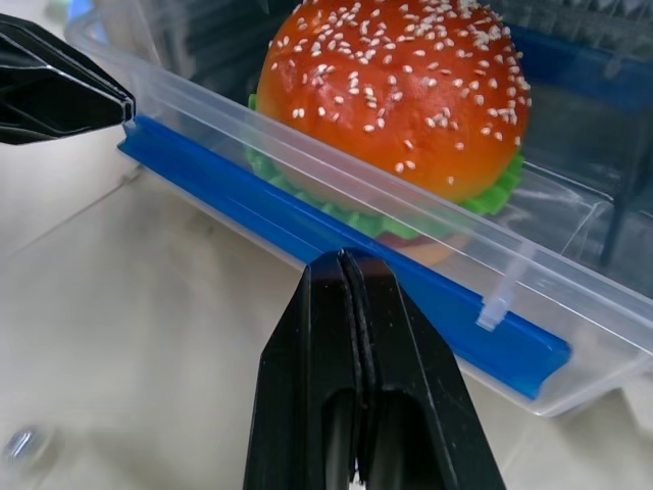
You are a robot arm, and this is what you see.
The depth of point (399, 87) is 12.6 centimetres.
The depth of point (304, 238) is 12.7 centimetres.
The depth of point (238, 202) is 14.2 centimetres.
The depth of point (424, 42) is 12.9 centimetres.
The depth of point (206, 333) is 18.1 centimetres.
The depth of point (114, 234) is 22.5 centimetres.
